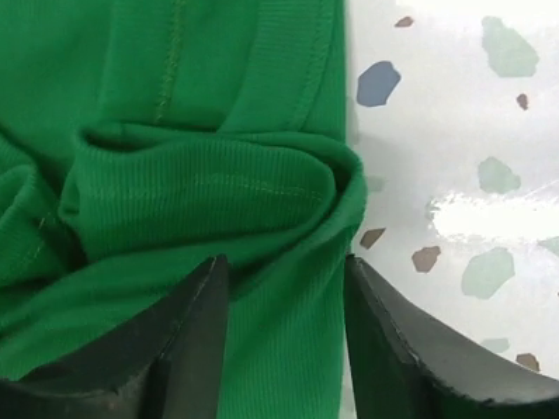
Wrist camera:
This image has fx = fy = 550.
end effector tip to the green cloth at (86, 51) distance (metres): 0.095
